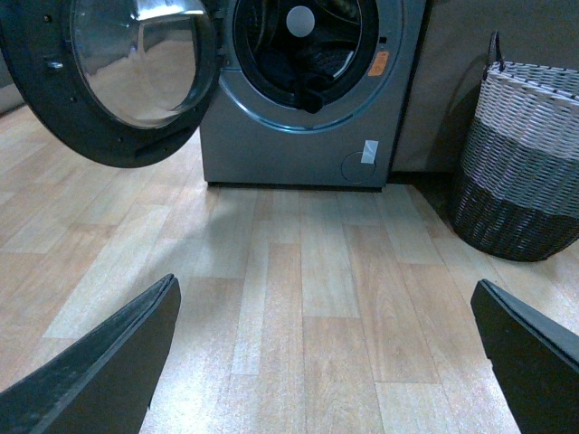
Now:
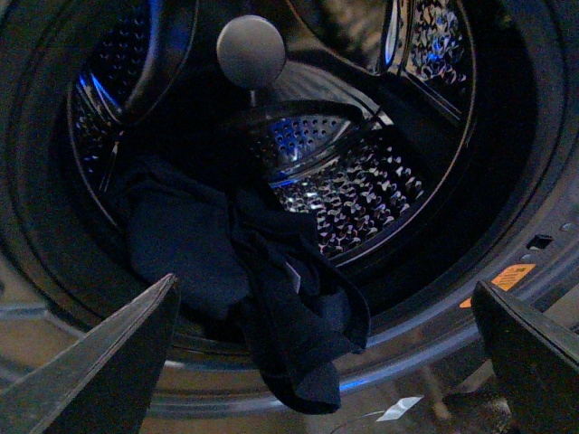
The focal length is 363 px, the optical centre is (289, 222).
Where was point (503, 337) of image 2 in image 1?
on the gripper
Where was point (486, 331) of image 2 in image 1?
on the gripper
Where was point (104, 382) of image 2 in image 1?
on the gripper
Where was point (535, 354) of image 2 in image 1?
on the gripper
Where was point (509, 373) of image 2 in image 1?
on the gripper
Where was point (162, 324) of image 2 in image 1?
on the gripper
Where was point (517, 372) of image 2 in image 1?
on the gripper
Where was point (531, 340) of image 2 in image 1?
on the gripper
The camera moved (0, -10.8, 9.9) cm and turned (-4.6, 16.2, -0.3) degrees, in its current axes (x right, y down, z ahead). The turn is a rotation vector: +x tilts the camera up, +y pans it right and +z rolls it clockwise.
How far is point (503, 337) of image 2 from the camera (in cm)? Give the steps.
Match in image 1: it moves with the camera, so can't triangulate
Estimated depth ≈ 8.6 cm
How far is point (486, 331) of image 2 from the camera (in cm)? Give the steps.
Match in image 1: it moves with the camera, so can't triangulate
Estimated depth ≈ 9.2 cm
